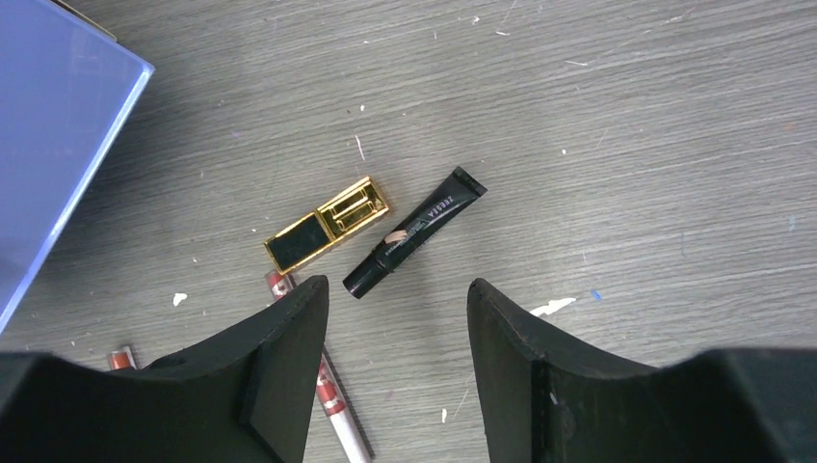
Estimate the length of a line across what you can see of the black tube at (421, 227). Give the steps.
Real size: about 9.6 cm
Edges: (353, 294), (472, 178)
Apparent size = sqrt((472 - 353)^2 + (294 - 178)^2) = 166 px
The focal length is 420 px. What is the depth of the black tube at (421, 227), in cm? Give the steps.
Depth = focal length * real size / apparent size = 420 * 9.6 / 166 = 24.3 cm
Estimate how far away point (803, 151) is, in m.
0.231
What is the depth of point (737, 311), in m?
0.234
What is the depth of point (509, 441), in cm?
9.2
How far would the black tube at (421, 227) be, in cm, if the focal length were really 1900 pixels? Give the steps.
Depth = focal length * real size / apparent size = 1900 * 9.6 / 166 = 109.9 cm
